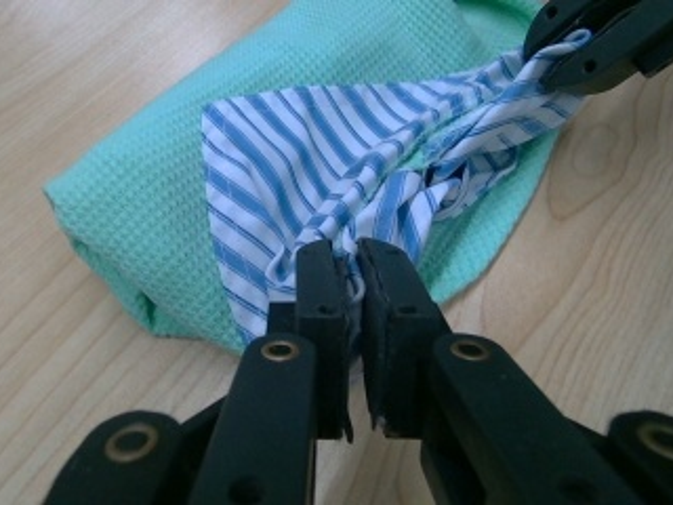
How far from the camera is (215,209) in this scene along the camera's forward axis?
0.125 metres

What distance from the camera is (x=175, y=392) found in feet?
0.425

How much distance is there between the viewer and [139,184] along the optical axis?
0.401 ft

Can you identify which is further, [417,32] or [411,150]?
[417,32]

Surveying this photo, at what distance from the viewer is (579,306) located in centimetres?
13.6

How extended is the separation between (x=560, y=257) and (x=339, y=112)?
0.273 feet

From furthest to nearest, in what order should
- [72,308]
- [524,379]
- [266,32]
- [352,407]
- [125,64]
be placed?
[125,64] → [266,32] → [72,308] → [352,407] → [524,379]

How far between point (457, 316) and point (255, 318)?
62mm

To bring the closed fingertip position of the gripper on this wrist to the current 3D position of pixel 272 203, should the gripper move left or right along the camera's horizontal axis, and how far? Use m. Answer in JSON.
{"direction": "left", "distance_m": 0.017}

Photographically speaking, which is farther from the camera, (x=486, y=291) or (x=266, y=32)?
(x=266, y=32)

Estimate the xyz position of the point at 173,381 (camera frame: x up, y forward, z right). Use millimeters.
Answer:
(-38, 131, -48)

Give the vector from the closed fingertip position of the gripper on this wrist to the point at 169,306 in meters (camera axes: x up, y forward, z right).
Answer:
(-0.007, 0.010, -0.047)

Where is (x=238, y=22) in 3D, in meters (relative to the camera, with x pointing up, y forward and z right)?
(0.104, 0.203, -0.045)

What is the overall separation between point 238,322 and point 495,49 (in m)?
0.144

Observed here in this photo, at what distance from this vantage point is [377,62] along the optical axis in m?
0.163

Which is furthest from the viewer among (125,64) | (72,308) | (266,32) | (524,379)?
(125,64)

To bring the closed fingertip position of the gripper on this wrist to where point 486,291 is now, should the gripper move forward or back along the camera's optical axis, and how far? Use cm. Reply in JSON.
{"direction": "forward", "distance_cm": 2.6}

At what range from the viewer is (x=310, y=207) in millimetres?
134

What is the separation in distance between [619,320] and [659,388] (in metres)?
0.019

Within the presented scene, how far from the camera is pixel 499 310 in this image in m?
0.137

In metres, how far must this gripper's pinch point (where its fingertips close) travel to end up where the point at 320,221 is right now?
0.021

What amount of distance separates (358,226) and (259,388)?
63 mm

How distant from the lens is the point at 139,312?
0.435 feet

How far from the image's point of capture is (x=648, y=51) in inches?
4.73

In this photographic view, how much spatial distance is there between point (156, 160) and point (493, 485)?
0.113 m

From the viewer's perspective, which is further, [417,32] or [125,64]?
[125,64]

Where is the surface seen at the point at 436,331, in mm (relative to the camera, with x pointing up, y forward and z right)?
(-13, 76, 16)
